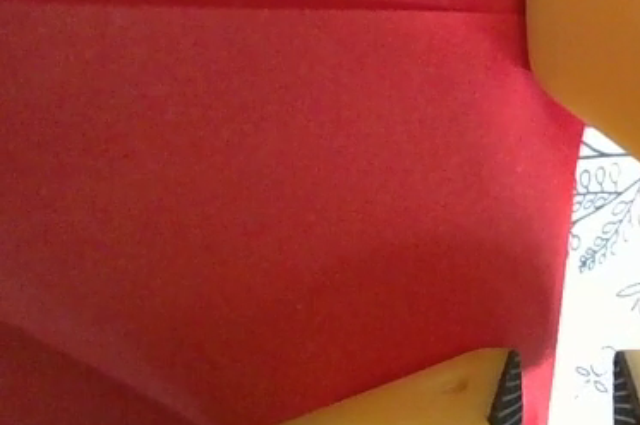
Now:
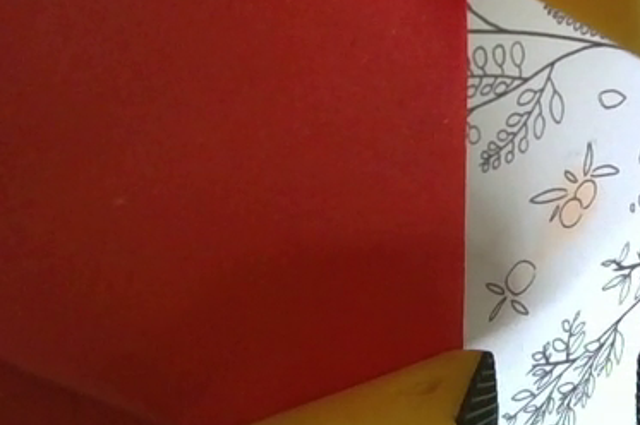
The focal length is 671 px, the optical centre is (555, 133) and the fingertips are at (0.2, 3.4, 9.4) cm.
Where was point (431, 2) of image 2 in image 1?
[552, 140]
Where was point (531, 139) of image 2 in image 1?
[620, 243]
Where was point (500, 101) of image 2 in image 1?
[598, 213]
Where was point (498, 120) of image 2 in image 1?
[595, 229]
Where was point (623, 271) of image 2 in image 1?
out of view
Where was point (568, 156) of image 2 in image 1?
out of view
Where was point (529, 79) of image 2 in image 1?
[622, 193]
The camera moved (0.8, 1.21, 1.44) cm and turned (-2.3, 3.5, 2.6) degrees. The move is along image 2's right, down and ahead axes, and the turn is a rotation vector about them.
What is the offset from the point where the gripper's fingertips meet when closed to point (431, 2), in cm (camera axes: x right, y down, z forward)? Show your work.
Same point in image 1: (552, 140)
Lens distortion: small
Without the rotation = (552, 140) rotated by (2.3, -3.5, -2.6) degrees = (511, 114)
Parallax in y = 114 - 2 = 112 px
Pixels from centre = 114 - 133 = -19 px
Depth = (focal length * move down - pixels from centre * move ahead) / parallax = (671 * 1.21 - (-19) * 1.44) / 112 = (811.91 - (-27.36)) / 112 = 839.27 / 112 = 7.5 cm
Right of the camera = (x - centre x) * depth / focal length = (431 - 555) * 7.5 / 671 = -1.4 cm
Down from the camera = (y - centre y) * depth / focal length = (2 - 133) * 7.5 / 671 = -1.5 cm
Offset = (right, down, depth) - fingertips = (-1.4, -1.5, 7.5) - (0.2, 3.4, 9.4) = (-1.6, -4.9, -1.9) cm
Between the fingers? no
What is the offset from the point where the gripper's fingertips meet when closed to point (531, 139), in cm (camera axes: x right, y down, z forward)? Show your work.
Same point in image 1: (620, 243)
Lens distortion: small
Without the rotation = (620, 243) rotated by (2.3, -3.5, -2.6) degrees = (583, 213)
Parallax in y = 213 - 139 = 74 px
Pixels from centre = 213 - 133 = 80 px
Depth = (focal length * move down - pixels from centre * move ahead) / parallax = (671 * 1.21 - 80 * 1.44) / 74 = (811.91 - 115.2) / 74 = 696.71 / 74 = 9.4 cm
Right of the camera = (x - centre x) * depth / focal length = (531 - 555) * 9.4 / 671 = -0.3 cm
Down from the camera = (y - centre y) * depth / focal length = (139 - 133) * 9.4 / 671 = 0.1 cm
Offset = (right, down, depth) - fingertips = (-0.3, 0.1, 9.4) - (0.2, 3.4, 9.4) = (-0.5, -3.3, 0.0) cm
Between the fingers? no
